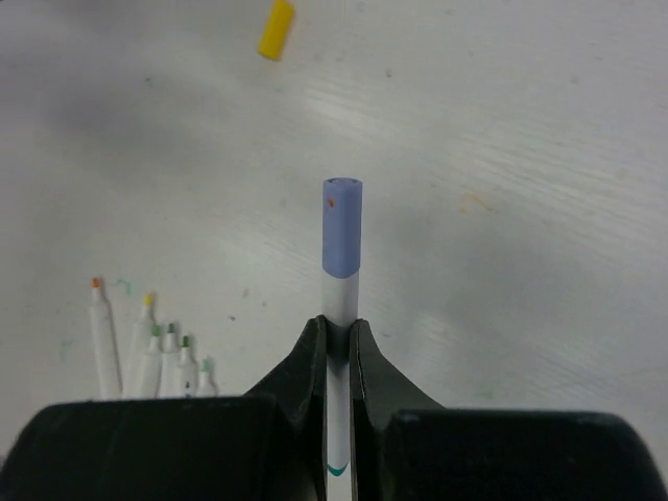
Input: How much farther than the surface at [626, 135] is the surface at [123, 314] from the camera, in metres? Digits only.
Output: 0.124
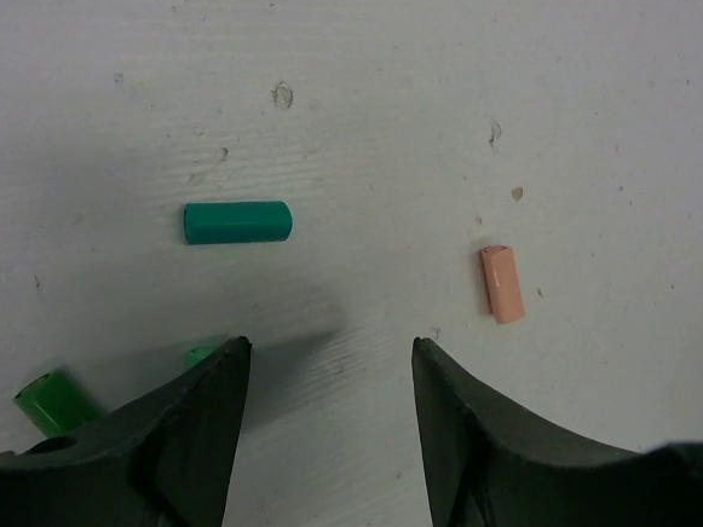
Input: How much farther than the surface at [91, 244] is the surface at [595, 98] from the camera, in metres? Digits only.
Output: 0.086
